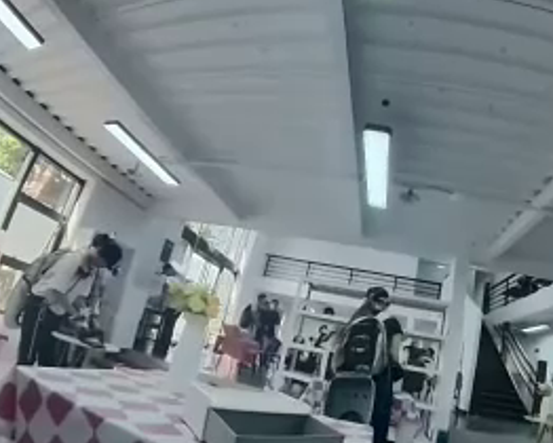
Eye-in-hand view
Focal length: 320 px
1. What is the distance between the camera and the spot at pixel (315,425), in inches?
The spot at pixel (315,425) sits about 23.4 inches away.
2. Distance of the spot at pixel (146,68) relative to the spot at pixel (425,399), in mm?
It's about 4738 millimeters.
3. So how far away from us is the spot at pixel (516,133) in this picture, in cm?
213.2 centimeters from the camera.
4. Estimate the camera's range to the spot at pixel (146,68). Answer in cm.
That's 283.9 centimeters.
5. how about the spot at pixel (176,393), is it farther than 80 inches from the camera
No.
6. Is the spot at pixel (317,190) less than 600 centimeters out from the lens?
Yes.
